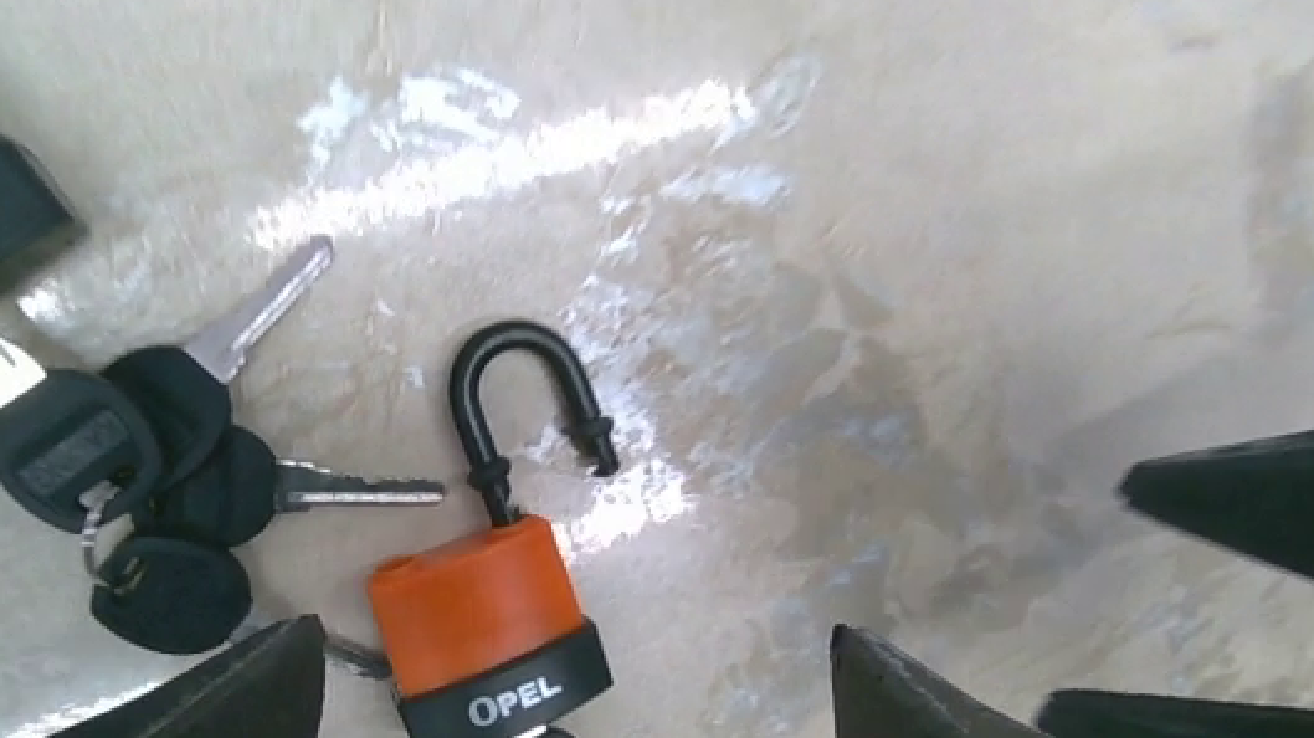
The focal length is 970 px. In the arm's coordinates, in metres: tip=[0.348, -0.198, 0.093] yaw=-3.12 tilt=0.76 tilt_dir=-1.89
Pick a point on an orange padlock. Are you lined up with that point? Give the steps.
Orange padlock: at (493, 647)
Spot straight below the gripper: (497, 563)
Error right in the image ≈ -0.001 m
Error up in the image ≈ -0.017 m
Image right, in the arm's axes = (cos(yaw), sin(yaw)) = (cos(-3.12), sin(-3.12)) = (-1.000, -0.022)
Image up, in the arm's axes = (-sin(yaw), cos(yaw)) = (0.022, -1.000)
Move = error right × image right + error up × image up = -0.001 × (-1.000, -0.022) + (-0.017) × (0.022, -1.000) = (0.001, 0.017) m
New position = tip + move = (0.348, -0.198) + (0.001, 0.017) = (0.349, -0.181) m
Distance to move = √(0.001² + 0.017²) = 0.017 m
Lined up (within 0.02 m)? 0.017 < 0.02, so yes
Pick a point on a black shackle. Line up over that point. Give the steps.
Black shackle: at (587, 426)
Spot straight below the gripper: (497, 563)
Error right in the image ≈ 0.024 m
Error up in the image ≈ 0.028 m
Image right, in the arm's axes = (cos(yaw), sin(yaw)) = (cos(-3.12), sin(-3.12)) = (-1.000, -0.022)
Image up, in the arm's axes = (-sin(yaw), cos(yaw)) = (0.022, -1.000)
Move = error right × image right + error up × image up = 0.024 × (-1.000, -0.022) + 0.028 × (0.022, -1.000) = (-0.023, -0.029) m
New position = tip + move = (0.348, -0.198) + (-0.023, -0.029) = (0.325, -0.227) m
Distance to move = √((-0.023)² + (-0.029)²) = 0.037 m
Lined up before moving (within 0.02 m)? 0.037 ≥ 0.02, so no
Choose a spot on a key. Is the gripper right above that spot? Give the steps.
Key: at (68, 436)
Spot straight below the gripper: (497, 563)
Error right in the image ≈ -0.077 m
Error up in the image ≈ 0.029 m
Image right, in the arm's axes = (cos(yaw), sin(yaw)) = (cos(-3.12), sin(-3.12)) = (-1.000, -0.022)
Image up, in the arm's axes = (-sin(yaw), cos(yaw)) = (0.022, -1.000)
Move = error right × image right + error up × image up = -0.077 × (-1.000, -0.022) + 0.029 × (0.022, -1.000) = (0.078, -0.027) m
New position = tip + move = (0.348, -0.198) + (0.078, -0.027) = (0.426, -0.225) m
Distance to move = √(0.078² + (-0.027)²) = 0.083 m
Lined up (within 0.02 m)? 0.083 ≥ 0.02, so no
